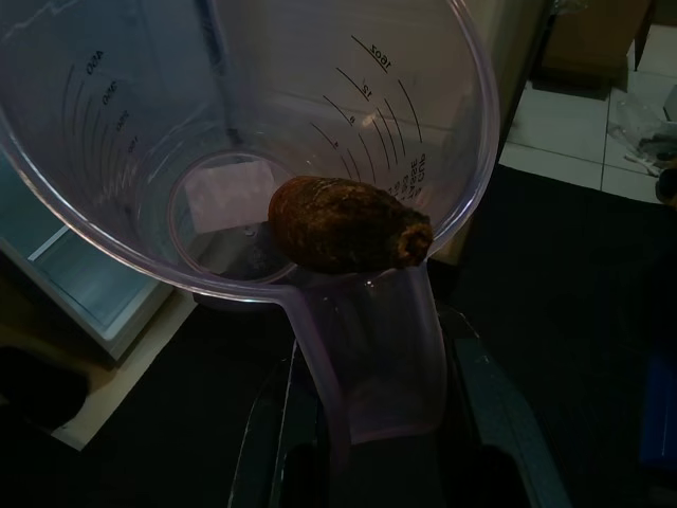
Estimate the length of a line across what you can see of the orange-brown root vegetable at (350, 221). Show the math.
True size ≈ 1.6 cm
Endpoints: (347, 274), (353, 181)
Size in pixels = sqrt((353 - 347)^2 + (274 - 181)^2) = 93 px
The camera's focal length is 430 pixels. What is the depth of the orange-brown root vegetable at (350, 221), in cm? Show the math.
Depth = focal length * true size / size in pixels = 430 * 1.6 / 93 = 7.4 cm
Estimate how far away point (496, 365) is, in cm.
7.2
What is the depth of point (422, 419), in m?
0.078
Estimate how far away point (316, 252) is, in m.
0.075
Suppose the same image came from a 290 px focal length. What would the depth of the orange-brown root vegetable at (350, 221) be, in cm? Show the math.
Depth = focal length * true size / size in pixels = 290 * 1.6 / 93 = 5.0 cm
